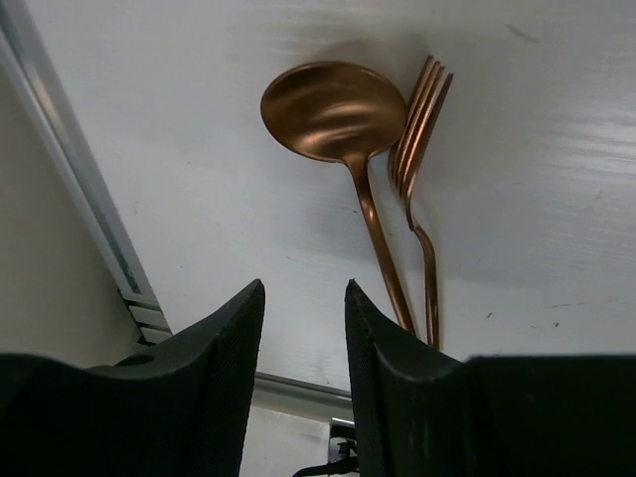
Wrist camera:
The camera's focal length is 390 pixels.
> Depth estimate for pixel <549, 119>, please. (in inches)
About 5.1 in.
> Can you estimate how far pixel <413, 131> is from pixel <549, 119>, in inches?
Estimated: 1.8 in.
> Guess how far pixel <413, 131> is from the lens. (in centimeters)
Close to 13.4 cm.
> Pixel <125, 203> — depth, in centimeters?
Maybe 20.4 cm.
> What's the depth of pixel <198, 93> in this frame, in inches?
The camera is 6.0 in from pixel <198, 93>.
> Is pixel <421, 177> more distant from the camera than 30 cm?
no
